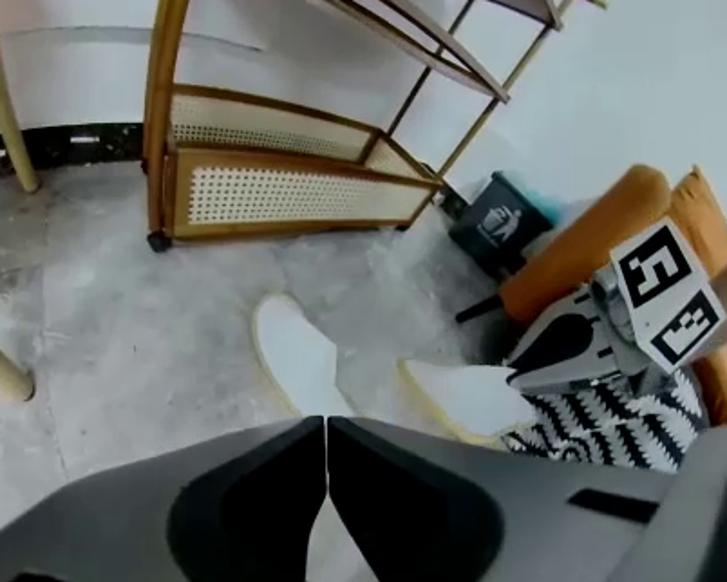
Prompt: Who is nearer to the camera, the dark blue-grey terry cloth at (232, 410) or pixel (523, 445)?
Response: I can't find the dark blue-grey terry cloth in this picture.

